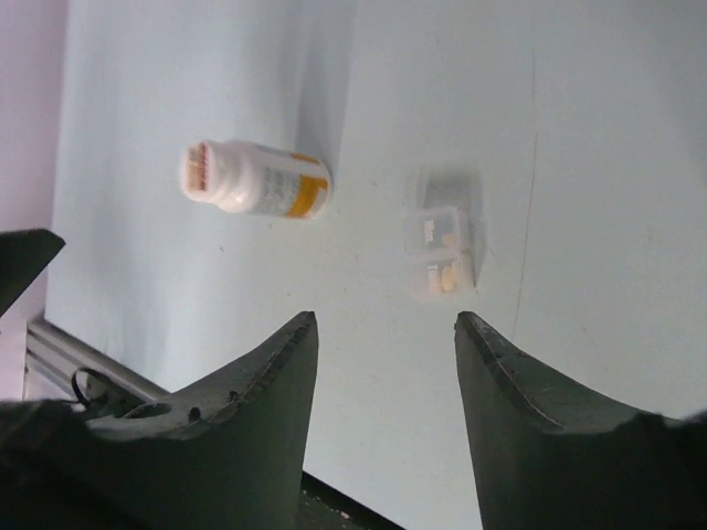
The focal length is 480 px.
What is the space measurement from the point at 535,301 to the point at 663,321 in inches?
2.70

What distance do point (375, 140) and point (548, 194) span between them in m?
0.137

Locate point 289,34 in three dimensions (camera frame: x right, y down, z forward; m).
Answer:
(-0.053, -0.197, 0.409)

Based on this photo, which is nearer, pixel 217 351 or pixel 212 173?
pixel 212 173

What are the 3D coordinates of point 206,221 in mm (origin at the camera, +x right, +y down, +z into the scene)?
(-144, -43, 481)

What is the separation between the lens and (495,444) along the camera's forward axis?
9.2 cm

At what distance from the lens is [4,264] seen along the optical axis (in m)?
0.252

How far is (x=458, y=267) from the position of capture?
1.023 feet

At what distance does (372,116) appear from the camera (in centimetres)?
35.5

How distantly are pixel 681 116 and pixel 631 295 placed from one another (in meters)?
0.097

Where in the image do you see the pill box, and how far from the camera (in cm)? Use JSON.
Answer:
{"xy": [440, 243], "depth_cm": 32.0}

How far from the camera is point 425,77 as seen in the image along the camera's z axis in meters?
0.327

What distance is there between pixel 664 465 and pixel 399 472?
0.328 metres

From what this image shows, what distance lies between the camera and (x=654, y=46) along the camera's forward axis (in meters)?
0.240

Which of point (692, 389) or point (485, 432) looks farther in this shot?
point (692, 389)

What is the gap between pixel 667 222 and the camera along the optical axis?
0.776 feet

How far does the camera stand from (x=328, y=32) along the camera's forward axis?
1.254 feet

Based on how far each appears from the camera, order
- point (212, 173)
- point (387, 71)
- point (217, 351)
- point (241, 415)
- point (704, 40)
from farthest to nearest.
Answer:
point (217, 351)
point (387, 71)
point (212, 173)
point (704, 40)
point (241, 415)
